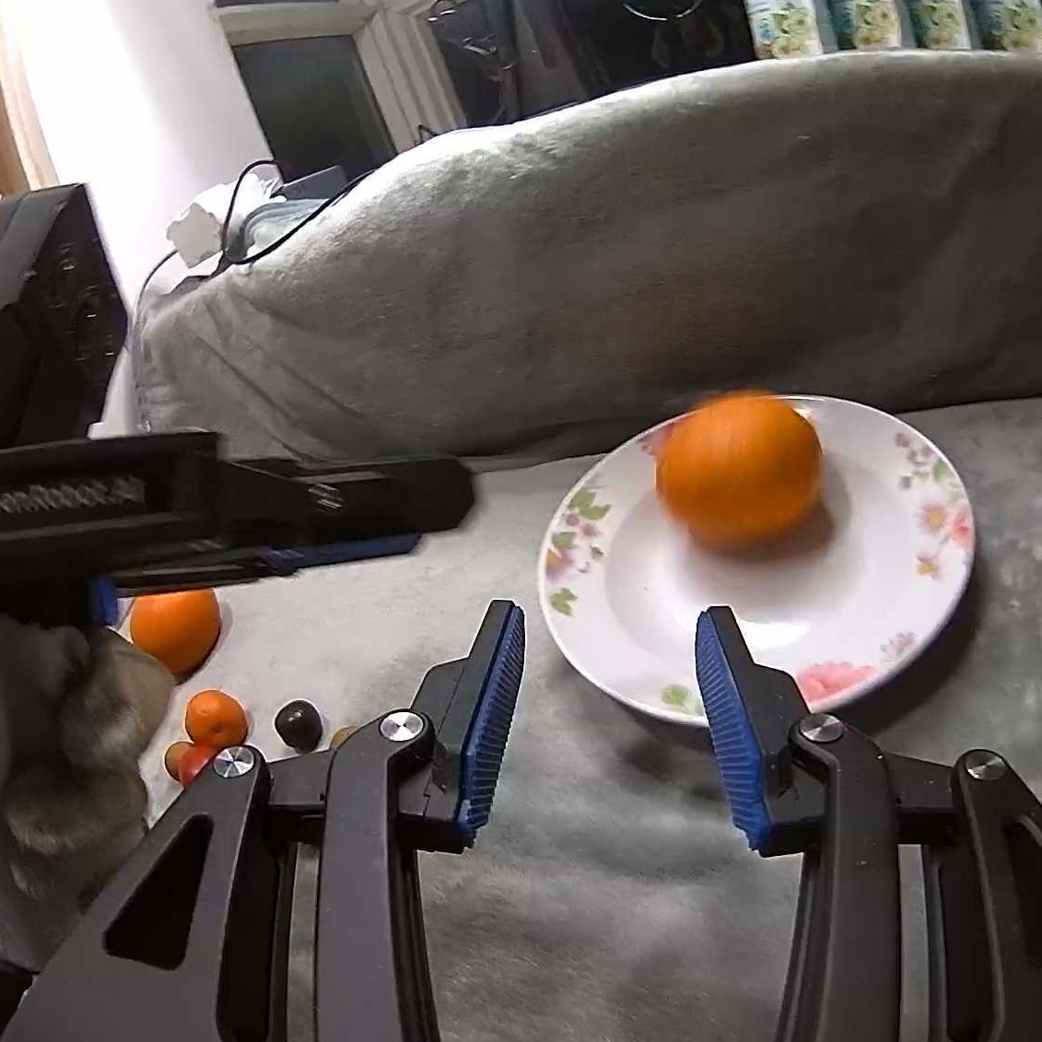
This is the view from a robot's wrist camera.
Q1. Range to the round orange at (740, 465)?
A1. 21.0 cm

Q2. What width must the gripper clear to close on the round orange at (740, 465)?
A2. 6.4 cm

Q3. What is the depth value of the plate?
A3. 20.5 cm

